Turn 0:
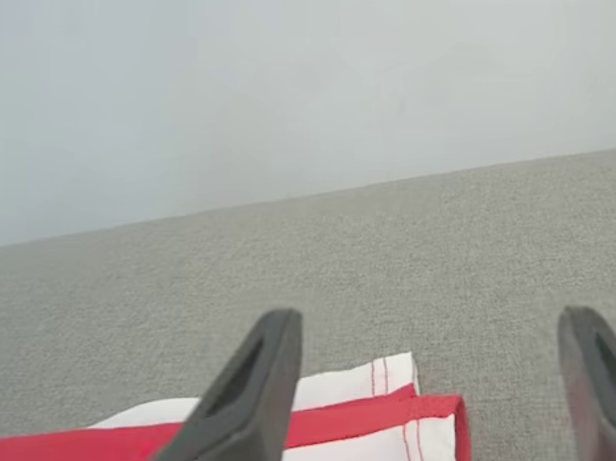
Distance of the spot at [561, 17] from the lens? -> Roughly 0.520 meters.
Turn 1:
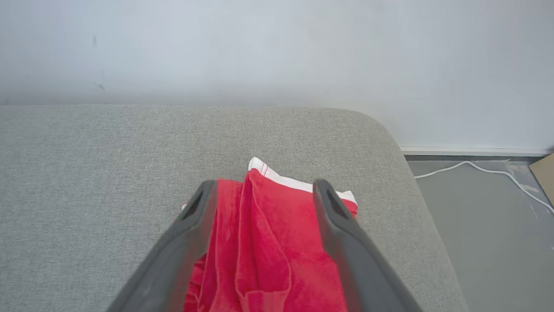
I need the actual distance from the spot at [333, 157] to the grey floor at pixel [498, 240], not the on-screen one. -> Roughly 0.666 meters.
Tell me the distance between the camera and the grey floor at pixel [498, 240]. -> Roughly 0.645 meters.
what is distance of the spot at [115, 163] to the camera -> Roughly 0.258 meters.
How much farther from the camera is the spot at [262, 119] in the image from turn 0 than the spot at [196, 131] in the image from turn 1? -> 0.322 meters.
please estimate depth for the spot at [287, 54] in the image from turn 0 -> Roughly 0.592 meters.
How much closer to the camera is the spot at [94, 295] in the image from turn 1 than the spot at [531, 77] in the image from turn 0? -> 0.364 meters.
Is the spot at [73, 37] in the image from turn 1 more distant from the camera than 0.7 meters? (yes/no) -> No.
